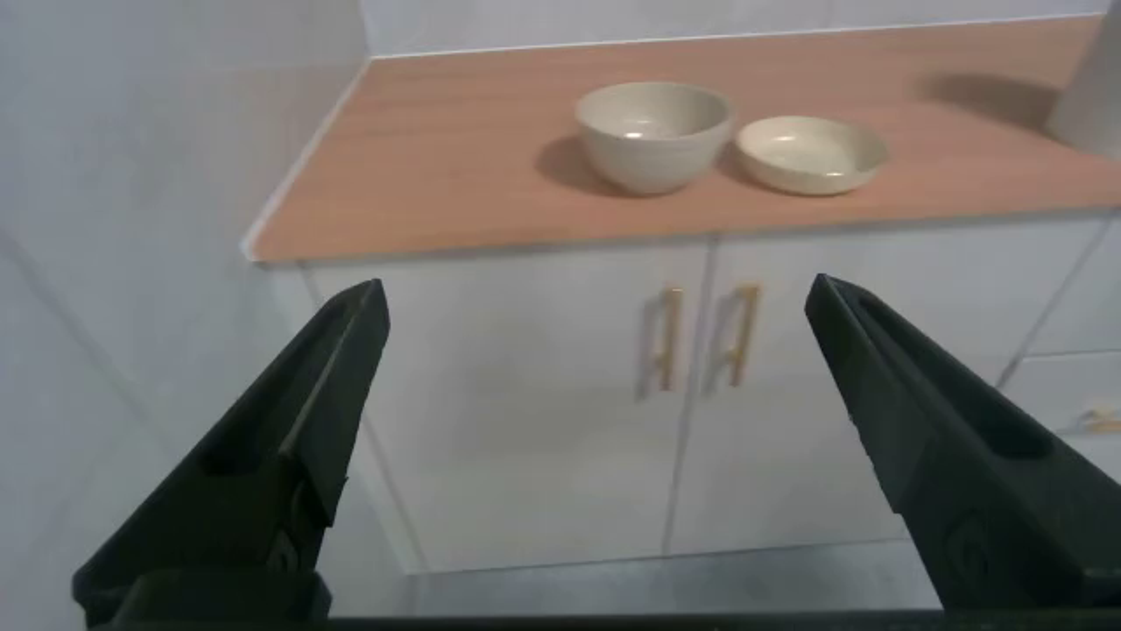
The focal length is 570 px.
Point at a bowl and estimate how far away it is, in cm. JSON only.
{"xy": [655, 125], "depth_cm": 58.8}
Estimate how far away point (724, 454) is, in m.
0.774
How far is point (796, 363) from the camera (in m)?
0.663
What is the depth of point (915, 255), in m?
0.567
